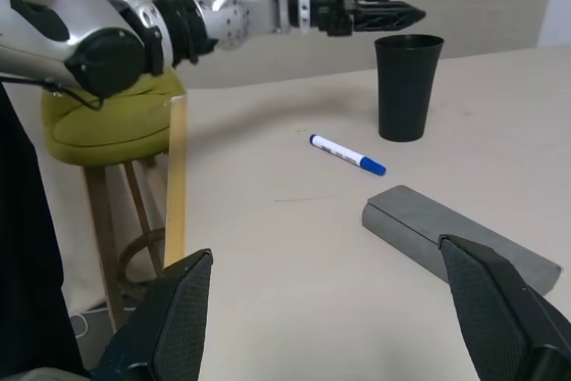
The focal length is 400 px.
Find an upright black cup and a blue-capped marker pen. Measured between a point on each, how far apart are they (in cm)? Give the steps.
Upright black cup: at (408, 72), depth ≈ 48.3 cm
Blue-capped marker pen: at (348, 156), depth ≈ 50.0 cm
Difference in the image plane ≈ 12.2 cm
Depth difference = 50.0 - 48.3 = 1.7 cm
Distance = √(difference in the image plane² + depth difference²) = √(12.2² + 1.7²) = 12.3 cm
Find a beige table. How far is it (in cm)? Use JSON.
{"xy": [281, 287], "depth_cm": 33.1}
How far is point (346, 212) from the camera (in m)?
0.414
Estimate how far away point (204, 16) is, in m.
0.413
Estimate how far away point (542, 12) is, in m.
1.205
